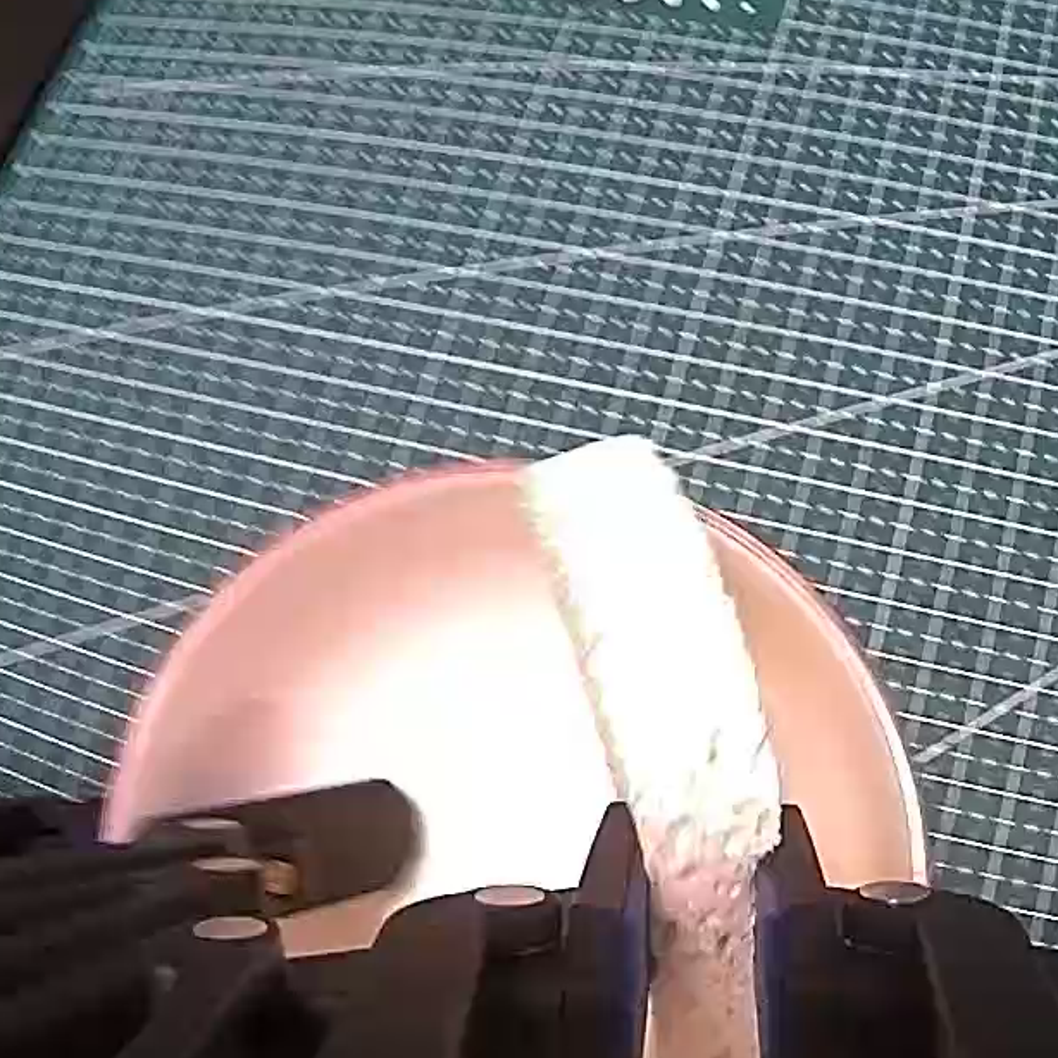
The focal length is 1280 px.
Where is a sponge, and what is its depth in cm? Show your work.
Position in the image: (634, 560)
Edge pixels: (617, 785), (772, 753)
Apparent size = √((772 − 617)² + (785 − 753)²) = 158 px
Real size ≈ 1.6 cm
Depth = focal length × real size / apparent size = 1280 × 1.6 / 158 = 13.0 cm
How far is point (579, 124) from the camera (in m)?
0.273
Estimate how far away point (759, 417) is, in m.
0.247
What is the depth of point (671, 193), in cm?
26.5
